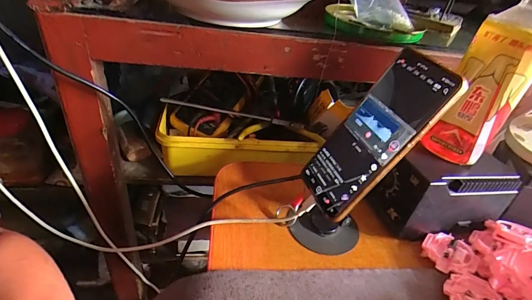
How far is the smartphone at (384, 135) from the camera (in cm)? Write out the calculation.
Edge pixels: (445, 67), (316, 204)
Real size parallel to the image plane ~ 17.8 cm
Size in the image = sqrt((445 - 316)**2 + (204 - 67)**2) = 188 px
Focal length ~ 320 px
Distance = focal length * real size / size in the image = 320 * 17.8 / 188 = 30.3 cm
